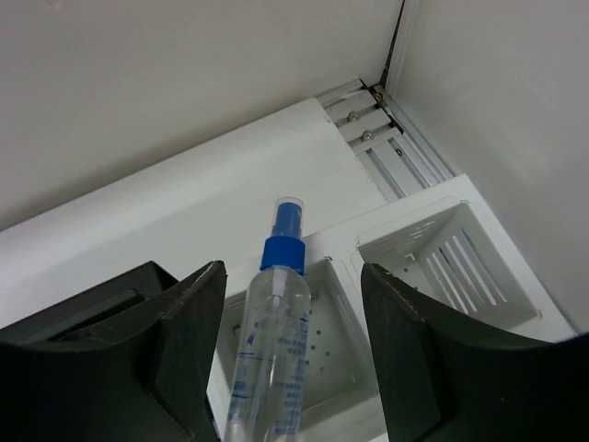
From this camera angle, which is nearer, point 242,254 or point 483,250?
point 483,250

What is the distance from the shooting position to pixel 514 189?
1.151 feet

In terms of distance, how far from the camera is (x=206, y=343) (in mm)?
121

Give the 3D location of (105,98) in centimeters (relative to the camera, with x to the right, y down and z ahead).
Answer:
(-14.6, -9.5, 28.2)

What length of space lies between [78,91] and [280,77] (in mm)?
181

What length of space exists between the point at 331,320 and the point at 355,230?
109 mm

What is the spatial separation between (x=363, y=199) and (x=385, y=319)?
0.253m

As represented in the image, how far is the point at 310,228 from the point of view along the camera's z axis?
1.118ft

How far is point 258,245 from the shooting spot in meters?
0.335

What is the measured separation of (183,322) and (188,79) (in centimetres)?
26.2

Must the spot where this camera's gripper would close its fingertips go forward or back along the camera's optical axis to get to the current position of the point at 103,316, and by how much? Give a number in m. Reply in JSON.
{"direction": "forward", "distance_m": 0.043}

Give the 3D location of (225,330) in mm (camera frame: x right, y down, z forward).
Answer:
(-38, 63, 205)

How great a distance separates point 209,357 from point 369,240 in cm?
11.5

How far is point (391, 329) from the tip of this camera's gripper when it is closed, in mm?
55

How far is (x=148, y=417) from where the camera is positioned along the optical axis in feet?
0.247

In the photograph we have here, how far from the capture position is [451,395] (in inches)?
2.52

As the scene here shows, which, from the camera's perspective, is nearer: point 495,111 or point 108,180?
point 495,111

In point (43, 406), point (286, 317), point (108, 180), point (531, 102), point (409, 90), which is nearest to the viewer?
point (43, 406)

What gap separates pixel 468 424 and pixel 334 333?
23.3cm

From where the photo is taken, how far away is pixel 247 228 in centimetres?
34.1

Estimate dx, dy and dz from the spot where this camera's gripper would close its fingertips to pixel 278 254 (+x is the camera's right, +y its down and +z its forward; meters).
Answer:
(-0.006, -0.005, 0.020)

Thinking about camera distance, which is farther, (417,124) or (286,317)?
(417,124)

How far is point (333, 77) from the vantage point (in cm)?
40.6

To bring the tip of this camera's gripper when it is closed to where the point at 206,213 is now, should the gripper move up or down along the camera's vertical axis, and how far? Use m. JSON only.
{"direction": "up", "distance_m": 0.027}

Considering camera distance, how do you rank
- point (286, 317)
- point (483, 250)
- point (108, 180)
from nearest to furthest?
1. point (286, 317)
2. point (483, 250)
3. point (108, 180)

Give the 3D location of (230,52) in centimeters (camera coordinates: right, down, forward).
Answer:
(-5.2, -14.1, 30.6)

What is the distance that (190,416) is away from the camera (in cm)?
10.4
